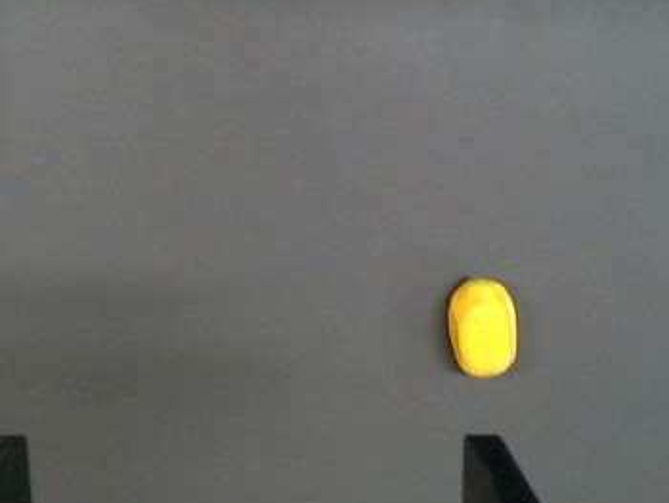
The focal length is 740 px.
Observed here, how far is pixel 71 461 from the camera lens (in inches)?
25.19

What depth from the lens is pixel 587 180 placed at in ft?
1.976

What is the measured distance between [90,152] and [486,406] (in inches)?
15.40

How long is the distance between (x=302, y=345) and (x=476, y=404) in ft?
0.509

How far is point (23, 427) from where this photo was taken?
24.87 inches

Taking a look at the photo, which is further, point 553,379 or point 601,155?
point 553,379

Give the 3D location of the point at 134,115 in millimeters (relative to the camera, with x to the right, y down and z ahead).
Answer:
(-161, -110, 578)

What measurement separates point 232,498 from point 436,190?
31.9 cm

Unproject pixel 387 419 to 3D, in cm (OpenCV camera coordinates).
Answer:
(4.3, 14.1, 64.1)

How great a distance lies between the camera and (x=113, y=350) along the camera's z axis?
2.032 ft

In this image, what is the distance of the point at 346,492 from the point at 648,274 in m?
0.312

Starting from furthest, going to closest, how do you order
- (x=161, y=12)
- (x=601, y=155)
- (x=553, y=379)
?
(x=553, y=379), (x=601, y=155), (x=161, y=12)

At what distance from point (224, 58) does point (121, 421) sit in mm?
320

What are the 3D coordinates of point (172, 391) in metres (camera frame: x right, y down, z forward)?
(-0.138, 0.118, 0.629)

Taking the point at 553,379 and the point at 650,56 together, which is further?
the point at 553,379

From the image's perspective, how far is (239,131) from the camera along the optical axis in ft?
1.915

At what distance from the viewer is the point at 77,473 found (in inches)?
25.29

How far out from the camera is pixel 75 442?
2.087 ft

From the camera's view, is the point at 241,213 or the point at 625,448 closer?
the point at 241,213

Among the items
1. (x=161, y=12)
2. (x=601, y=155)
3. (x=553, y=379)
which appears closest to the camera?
(x=161, y=12)

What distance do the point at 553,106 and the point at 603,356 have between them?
0.213 m

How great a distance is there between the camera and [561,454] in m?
0.653

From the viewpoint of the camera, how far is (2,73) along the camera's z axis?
1.861 ft
